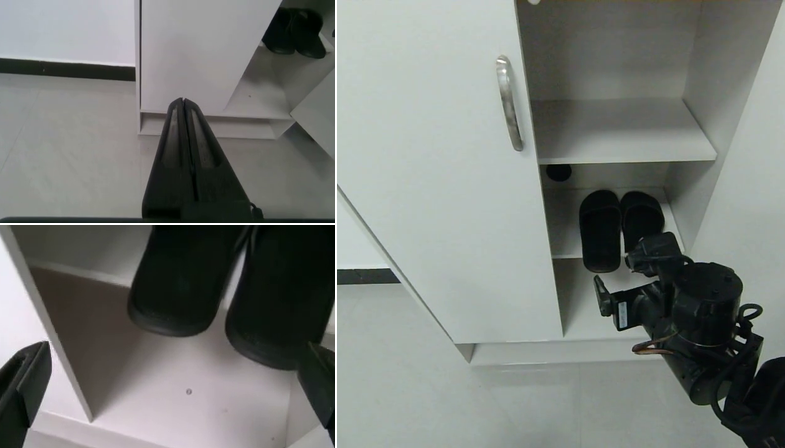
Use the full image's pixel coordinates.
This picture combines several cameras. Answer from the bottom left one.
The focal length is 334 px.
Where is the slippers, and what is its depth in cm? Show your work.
Location: (192, 259)
Endpoints: (146, 245), (233, 267)
Apparent size = √((233 - 146)² + (267 - 245)²) = 90 px
True size ≈ 6.5 cm
Depth = focal length · true size / apparent size = 334 · 6.5 / 90 = 24.1 cm
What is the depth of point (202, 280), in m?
0.229
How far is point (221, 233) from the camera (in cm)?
23.7
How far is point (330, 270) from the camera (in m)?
0.227
